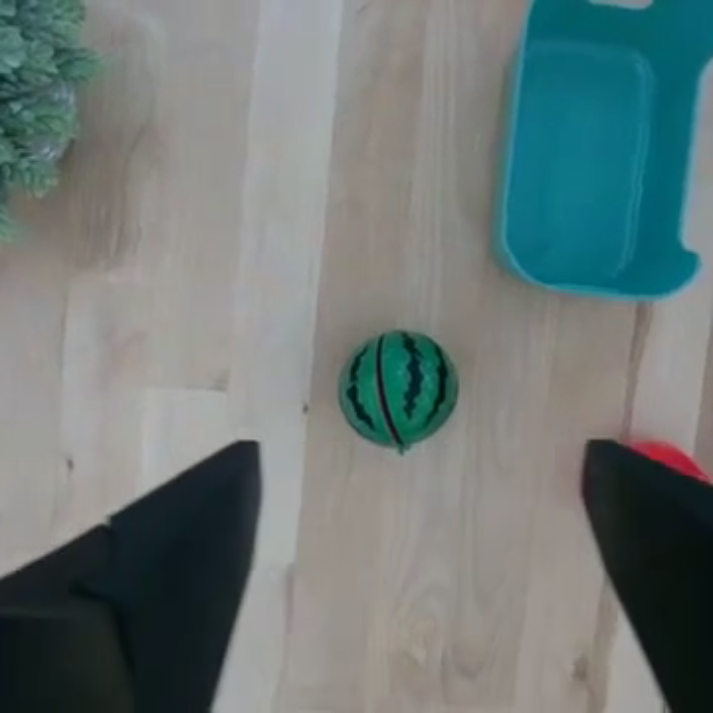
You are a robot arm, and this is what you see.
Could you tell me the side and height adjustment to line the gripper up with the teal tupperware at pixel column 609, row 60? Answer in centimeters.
Lining the jaws up with the teal tupperware at pixel column 609, row 60 requires a translation of 13 centimeters to the right and 9 centimeters up.
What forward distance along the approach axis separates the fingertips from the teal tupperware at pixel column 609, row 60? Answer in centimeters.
Ignoring sideways offset, the teal tupperware at pixel column 609, row 60 is ahead of the fingertips along the approach axis by 31 centimeters.
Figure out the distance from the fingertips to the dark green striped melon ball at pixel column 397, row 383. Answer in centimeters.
Distance from the claw tips to the dark green striped melon ball at pixel column 397, row 383 is estimated at 21 centimeters.
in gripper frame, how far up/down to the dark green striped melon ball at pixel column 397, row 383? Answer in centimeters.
The up/down offset of the dark green striped melon ball at pixel column 397, row 383 from the tool axis, in the gripper's own frame, is 6 centimeters down.
